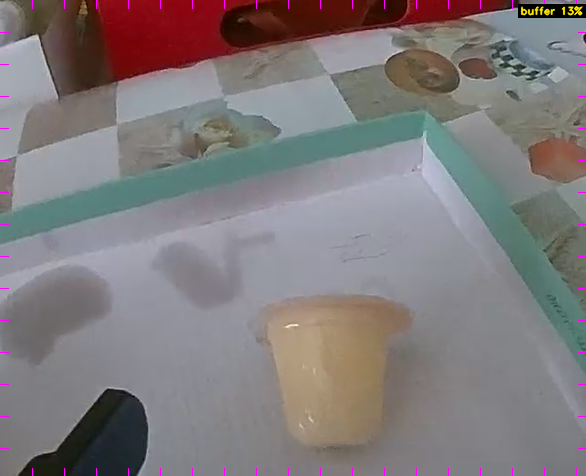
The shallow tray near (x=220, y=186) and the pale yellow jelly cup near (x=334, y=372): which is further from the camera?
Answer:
the shallow tray
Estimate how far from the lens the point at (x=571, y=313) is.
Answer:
about 0.159 metres
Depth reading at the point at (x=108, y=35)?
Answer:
about 0.388 metres
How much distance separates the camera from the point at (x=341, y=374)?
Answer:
about 0.152 metres
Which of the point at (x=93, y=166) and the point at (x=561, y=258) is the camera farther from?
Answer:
the point at (x=93, y=166)
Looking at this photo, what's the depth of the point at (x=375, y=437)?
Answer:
about 0.165 metres
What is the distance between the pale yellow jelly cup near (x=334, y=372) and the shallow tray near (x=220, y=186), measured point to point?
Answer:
about 0.110 metres
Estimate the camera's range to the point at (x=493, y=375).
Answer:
about 0.174 metres
